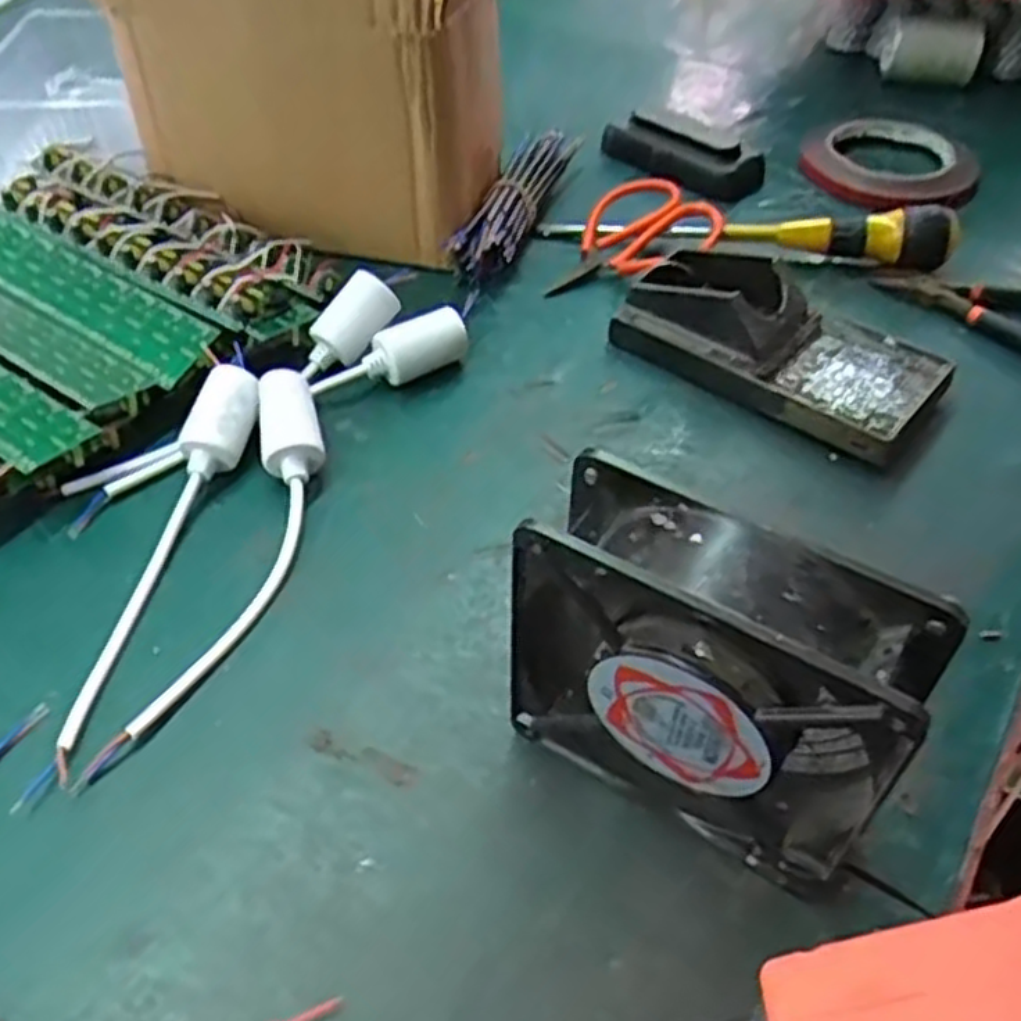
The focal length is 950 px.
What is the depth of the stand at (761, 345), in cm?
48.1
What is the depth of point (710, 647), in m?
0.281
